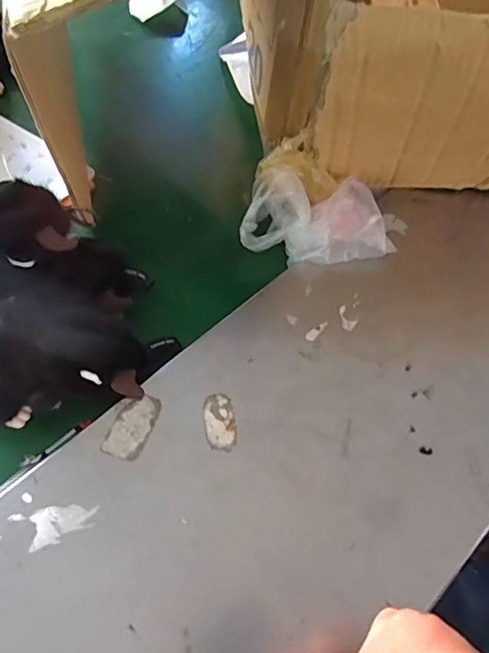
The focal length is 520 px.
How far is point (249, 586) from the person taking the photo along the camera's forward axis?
32.3 cm

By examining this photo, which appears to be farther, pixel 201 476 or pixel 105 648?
pixel 201 476

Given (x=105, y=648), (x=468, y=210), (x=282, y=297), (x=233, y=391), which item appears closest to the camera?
(x=105, y=648)

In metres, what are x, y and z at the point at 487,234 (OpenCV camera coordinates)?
(0.225, -0.084, 0.480)

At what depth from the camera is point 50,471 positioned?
0.352 m

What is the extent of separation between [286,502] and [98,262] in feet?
0.816

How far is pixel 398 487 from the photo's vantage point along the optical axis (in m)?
0.357

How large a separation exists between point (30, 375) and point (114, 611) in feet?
0.531

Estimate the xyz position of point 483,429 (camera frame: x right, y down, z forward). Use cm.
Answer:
(17.7, 7.6, 38.5)

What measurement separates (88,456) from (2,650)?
0.386 ft

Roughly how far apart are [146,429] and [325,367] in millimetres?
144

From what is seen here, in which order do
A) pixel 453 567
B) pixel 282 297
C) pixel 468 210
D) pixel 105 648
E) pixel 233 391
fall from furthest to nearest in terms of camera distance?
pixel 468 210 → pixel 282 297 → pixel 233 391 → pixel 453 567 → pixel 105 648

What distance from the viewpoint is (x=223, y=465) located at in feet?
1.185

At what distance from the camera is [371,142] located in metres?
0.432

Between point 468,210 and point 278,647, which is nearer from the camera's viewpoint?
point 278,647

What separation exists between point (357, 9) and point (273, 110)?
0.142 m

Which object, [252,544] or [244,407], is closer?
[252,544]

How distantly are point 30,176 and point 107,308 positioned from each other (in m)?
0.195

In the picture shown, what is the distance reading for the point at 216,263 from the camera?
508mm

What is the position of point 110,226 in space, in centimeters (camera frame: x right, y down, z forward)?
(-12.8, -9.5, 49.8)

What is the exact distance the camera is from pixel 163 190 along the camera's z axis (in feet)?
1.745

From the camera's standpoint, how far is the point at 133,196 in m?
0.522

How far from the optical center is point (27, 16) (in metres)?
0.315
